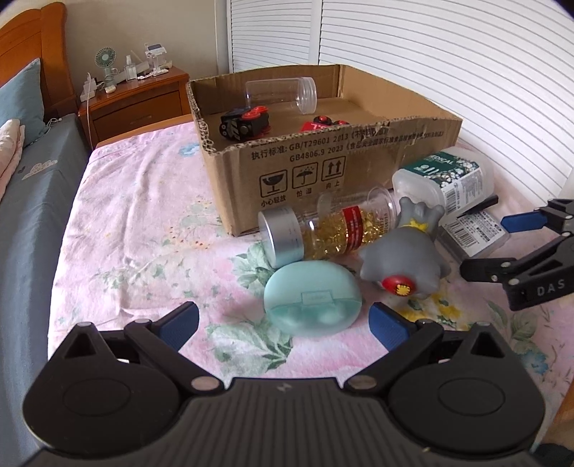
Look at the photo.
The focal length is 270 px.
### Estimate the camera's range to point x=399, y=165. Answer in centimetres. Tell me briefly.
22 centimetres from the camera.

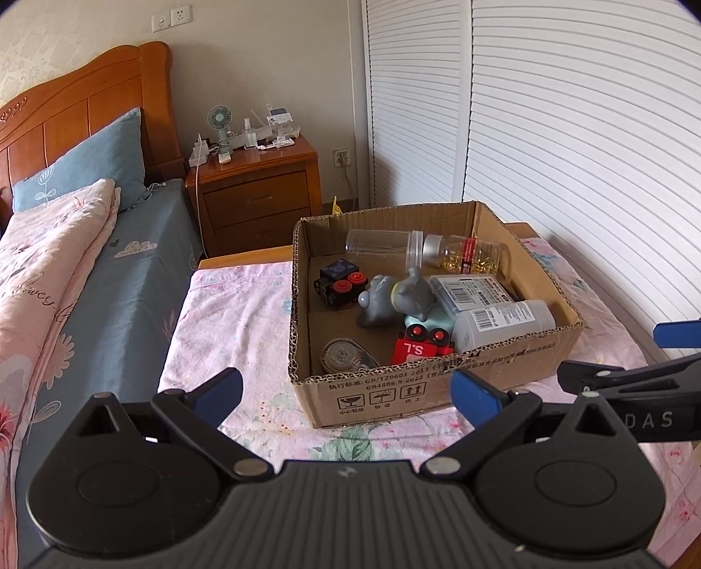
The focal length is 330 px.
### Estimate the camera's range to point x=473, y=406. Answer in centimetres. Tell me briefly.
11 centimetres from the camera.

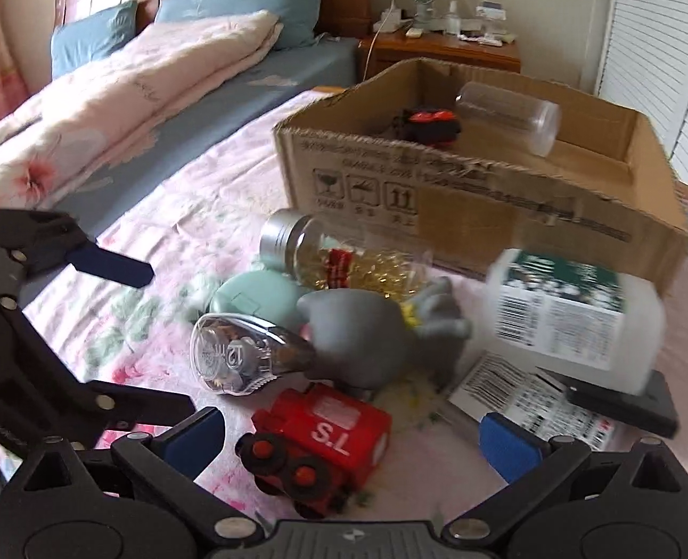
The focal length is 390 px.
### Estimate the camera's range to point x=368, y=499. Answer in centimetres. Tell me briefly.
15 centimetres from the camera.

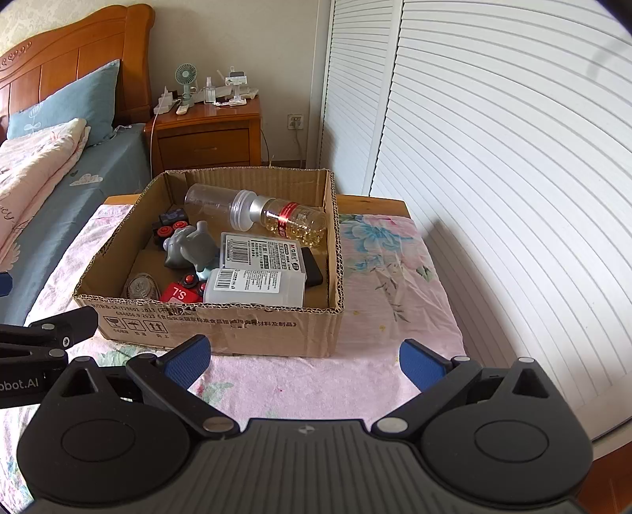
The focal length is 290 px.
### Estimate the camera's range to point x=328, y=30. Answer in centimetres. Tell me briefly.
105 centimetres from the camera.

